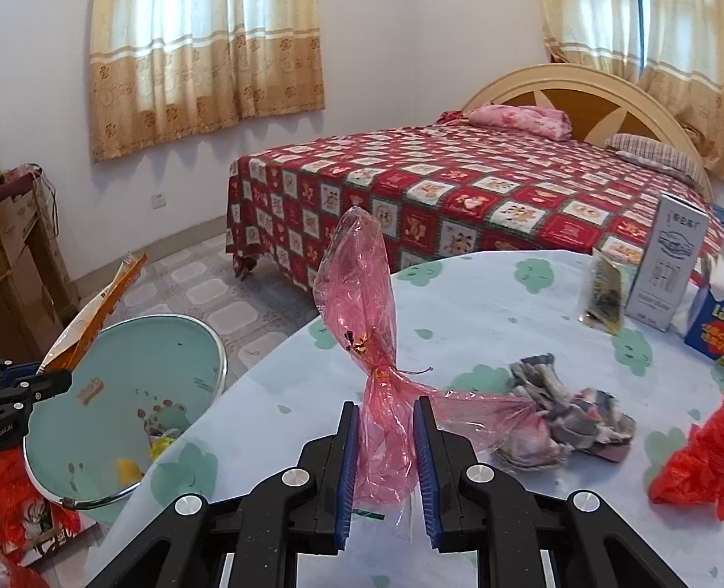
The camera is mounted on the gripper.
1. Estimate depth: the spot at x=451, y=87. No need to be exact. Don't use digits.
two hundred forty-seven centimetres
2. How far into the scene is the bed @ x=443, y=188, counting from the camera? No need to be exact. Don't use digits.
sixty-six centimetres
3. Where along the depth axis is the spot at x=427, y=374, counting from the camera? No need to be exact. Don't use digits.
twenty-three centimetres
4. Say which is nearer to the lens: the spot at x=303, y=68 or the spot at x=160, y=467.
the spot at x=160, y=467
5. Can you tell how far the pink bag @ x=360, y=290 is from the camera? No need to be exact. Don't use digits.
fourteen centimetres
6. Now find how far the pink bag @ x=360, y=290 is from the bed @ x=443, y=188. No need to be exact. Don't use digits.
fifty-eight centimetres
